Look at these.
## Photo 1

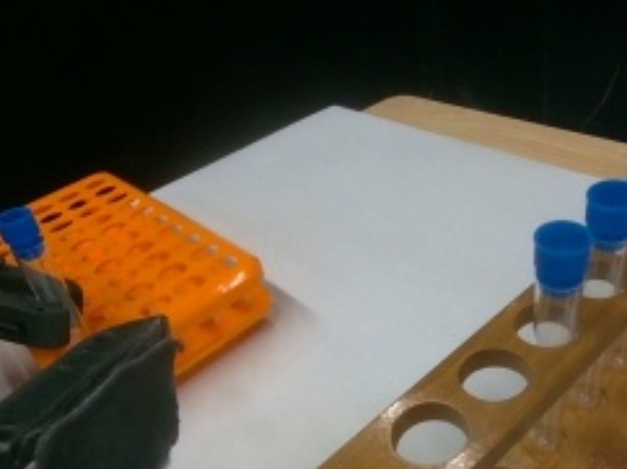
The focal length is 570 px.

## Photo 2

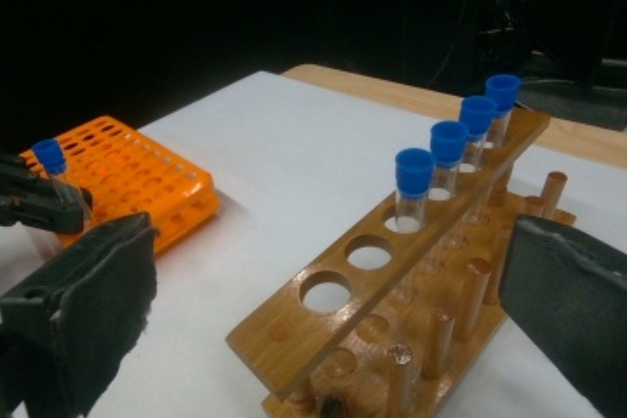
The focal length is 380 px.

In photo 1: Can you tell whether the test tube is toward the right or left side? left
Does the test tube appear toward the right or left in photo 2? left
